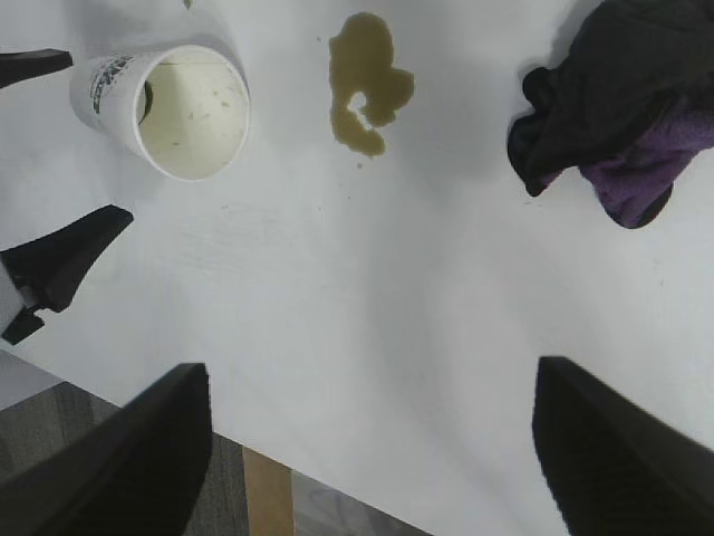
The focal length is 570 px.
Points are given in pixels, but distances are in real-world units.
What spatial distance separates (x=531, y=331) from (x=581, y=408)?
9.73 inches

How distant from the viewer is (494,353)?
351 millimetres

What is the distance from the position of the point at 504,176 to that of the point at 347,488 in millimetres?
269

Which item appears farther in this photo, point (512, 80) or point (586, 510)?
point (512, 80)

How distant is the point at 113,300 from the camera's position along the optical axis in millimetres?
531

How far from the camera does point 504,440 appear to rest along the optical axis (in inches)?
14.25

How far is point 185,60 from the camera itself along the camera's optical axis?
394mm

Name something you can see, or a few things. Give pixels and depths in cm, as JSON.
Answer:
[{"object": "cup", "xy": [169, 106], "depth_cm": 39.7}, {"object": "floor", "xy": [224, 491], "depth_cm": 180.3}]

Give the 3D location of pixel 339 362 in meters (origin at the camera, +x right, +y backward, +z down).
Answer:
(-0.015, -0.413, 0.077)

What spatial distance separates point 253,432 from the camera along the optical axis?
480 millimetres

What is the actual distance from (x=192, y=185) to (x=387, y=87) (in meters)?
0.185

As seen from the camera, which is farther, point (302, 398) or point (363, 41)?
point (302, 398)

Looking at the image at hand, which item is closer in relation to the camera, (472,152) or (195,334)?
(472,152)

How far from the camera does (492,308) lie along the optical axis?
0.344m

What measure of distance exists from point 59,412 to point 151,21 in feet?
6.775

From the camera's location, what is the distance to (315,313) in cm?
41.4

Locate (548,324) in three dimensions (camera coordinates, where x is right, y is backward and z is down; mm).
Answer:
(108, -330, 39)

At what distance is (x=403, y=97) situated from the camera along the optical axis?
1.112 ft
